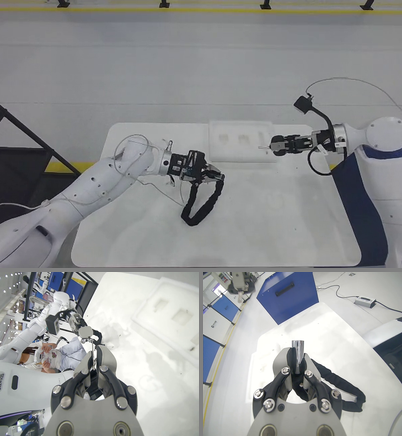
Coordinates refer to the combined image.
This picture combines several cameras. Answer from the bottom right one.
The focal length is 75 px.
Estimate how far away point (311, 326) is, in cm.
44.9
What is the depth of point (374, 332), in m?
0.543
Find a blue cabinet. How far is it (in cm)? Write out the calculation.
Pixel: (289, 295)
Edge pixels: (263, 306), (313, 278)
Apparent span = sqrt((313 - 263)^2 + (306 - 278)^2) = 57 px
Physical span ≈ 40.4 cm
Distance from the camera = focal length * physical span / apparent span = 75 * 40.4 / 57 = 53.2 cm
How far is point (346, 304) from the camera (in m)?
1.239
